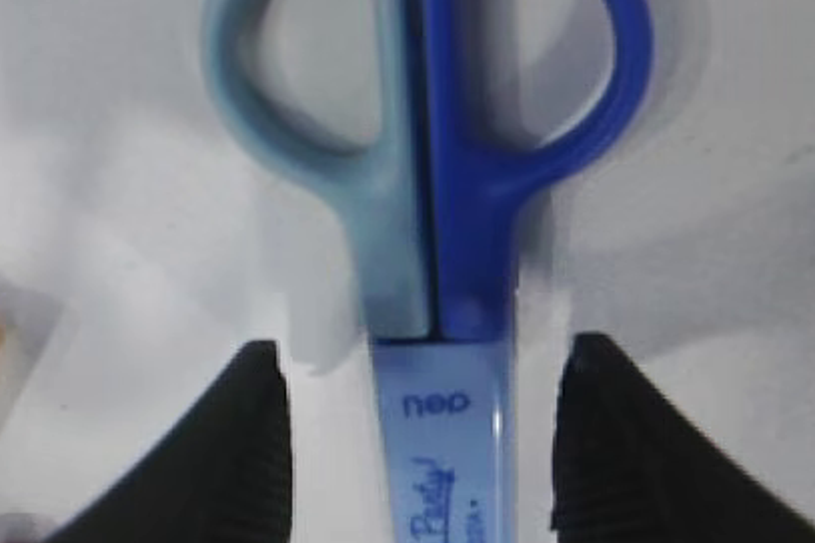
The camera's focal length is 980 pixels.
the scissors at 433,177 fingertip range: 23 mm
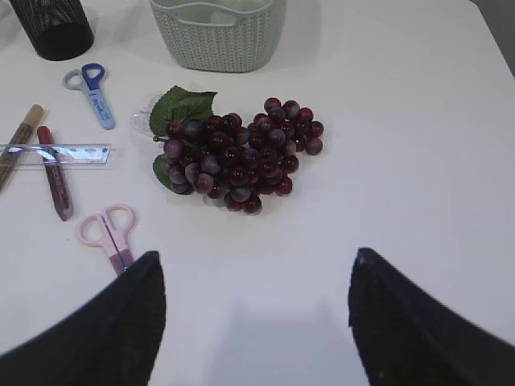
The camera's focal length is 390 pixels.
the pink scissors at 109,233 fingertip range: 287 mm
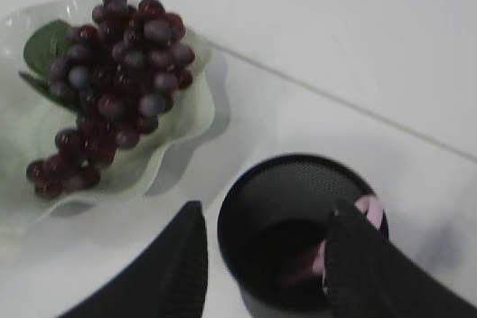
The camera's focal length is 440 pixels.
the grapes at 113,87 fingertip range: 217 mm
